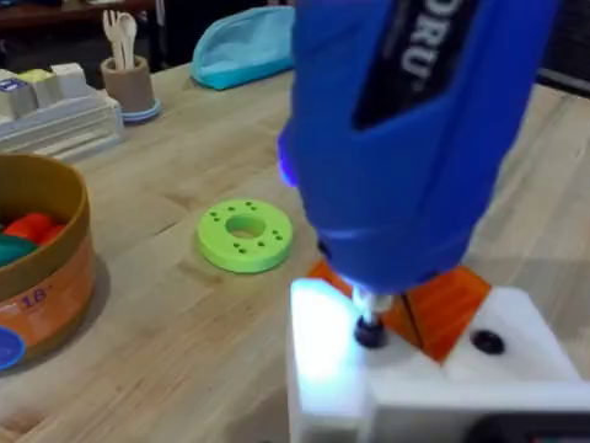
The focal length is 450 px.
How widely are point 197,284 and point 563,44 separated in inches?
68.33

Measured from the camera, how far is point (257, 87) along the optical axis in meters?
0.711

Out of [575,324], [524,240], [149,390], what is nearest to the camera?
[149,390]

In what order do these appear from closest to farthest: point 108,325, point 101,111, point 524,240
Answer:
point 108,325
point 524,240
point 101,111

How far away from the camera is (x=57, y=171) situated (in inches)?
12.76

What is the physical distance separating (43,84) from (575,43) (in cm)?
172.4

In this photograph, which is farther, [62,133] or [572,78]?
[572,78]

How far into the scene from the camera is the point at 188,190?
47.9 cm

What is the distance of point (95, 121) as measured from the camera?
0.513 meters

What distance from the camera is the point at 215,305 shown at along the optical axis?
0.359 meters

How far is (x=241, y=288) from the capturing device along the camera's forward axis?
377 mm

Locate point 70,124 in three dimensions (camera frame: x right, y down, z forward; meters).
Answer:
(-0.255, -0.110, 0.496)

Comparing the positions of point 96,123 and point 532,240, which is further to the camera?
point 96,123

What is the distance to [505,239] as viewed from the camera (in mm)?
470

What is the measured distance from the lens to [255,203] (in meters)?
0.439

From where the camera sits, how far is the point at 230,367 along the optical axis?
1.042 feet

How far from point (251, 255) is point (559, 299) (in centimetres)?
27.7

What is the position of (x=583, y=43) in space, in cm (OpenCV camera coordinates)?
(97.4, -60.2, 158.1)

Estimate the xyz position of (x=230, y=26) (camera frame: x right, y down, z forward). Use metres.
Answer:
(-0.097, -0.290, 0.665)

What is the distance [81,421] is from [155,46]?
9.356ft

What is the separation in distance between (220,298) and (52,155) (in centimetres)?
27.6

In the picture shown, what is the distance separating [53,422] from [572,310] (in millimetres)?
415

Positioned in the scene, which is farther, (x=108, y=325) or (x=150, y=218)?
(x=150, y=218)
